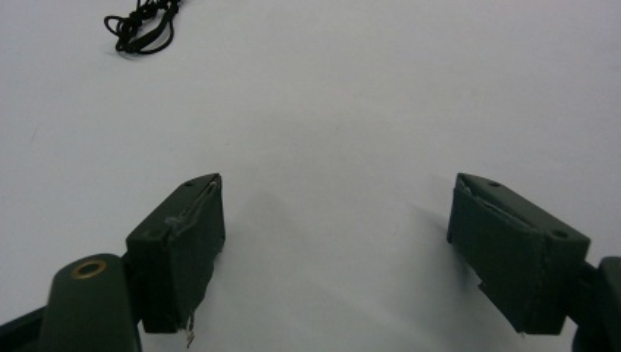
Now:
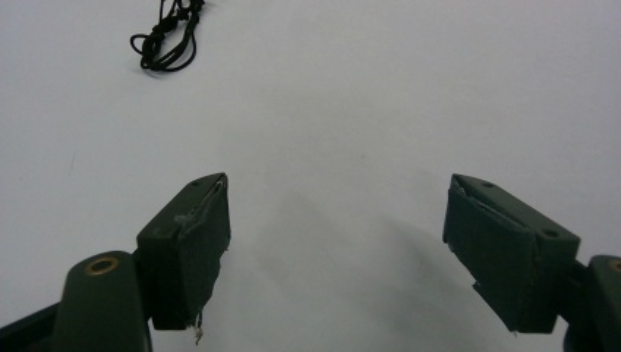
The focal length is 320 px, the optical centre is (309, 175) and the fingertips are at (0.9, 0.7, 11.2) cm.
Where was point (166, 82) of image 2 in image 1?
[140, 65]
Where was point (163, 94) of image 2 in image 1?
[136, 74]
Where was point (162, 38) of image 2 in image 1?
[139, 24]
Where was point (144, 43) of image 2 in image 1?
[119, 25]
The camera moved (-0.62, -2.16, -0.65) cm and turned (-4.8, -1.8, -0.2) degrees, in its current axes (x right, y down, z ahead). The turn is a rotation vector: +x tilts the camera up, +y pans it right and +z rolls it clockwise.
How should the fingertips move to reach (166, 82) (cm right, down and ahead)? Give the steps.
Same point in image 1: (140, 65)
Lens distortion: small
With the camera's turn undone = (140, 65) rotated by (4.8, 1.8, 0.2) degrees = (148, 36)
Parallax in y = 36 - 82 = -46 px
Pixels from centre = 36 - 175 = -139 px
Depth = (focal length · move down - pixels from centre · move ahead) / parallax = (320 · (-2.16) - (-139) · (-0.65)) / (-46) = (-691.2 - 90.35) / (-46) = -781.55 / (-46) = 17.0 cm
Right of the camera = (x - centre x) · depth / focal length = (166 - 309) · 17.0 / 320 = -7.6 cm
Down from the camera = (y - centre y) · depth / focal length = (82 - 175) · 17.0 / 320 = -4.9 cm
From the fingertips = (right, down, depth) - fingertips = (-7.6, -4.9, 17.0) - (0.9, 0.7, 11.2) = (-8.5, -5.6, 5.8) cm
Would the fingertips close on that exact spot? no
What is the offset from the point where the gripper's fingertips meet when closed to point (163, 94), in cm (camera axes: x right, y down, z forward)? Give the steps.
Same point in image 1: (136, 74)
Lens distortion: small
With the camera's turn undone = (136, 74) rotated by (4.8, 1.8, 0.2) degrees = (144, 45)
Parallax in y = 45 - 94 = -49 px
Pixels from centre = 45 - 175 = -130 px
Depth = (focal length · move down - pixels from centre · move ahead) / parallax = (320 · (-2.16) - (-130) · (-0.65)) / (-49) = (-691.2 - 84.5) / (-49) = -775.7 / (-49) = 15.8 cm
Right of the camera = (x - centre x) · depth / focal length = (163 - 309) · 15.8 / 320 = -7.2 cm
Down from the camera = (y - centre y) · depth / focal length = (94 - 175) · 15.8 / 320 = -4.0 cm
From the fingertips = (right, down, depth) - fingertips = (-7.2, -4.0, 15.8) - (0.9, 0.7, 11.2) = (-8.1, -4.7, 4.6) cm
Would the fingertips close on that exact spot? no
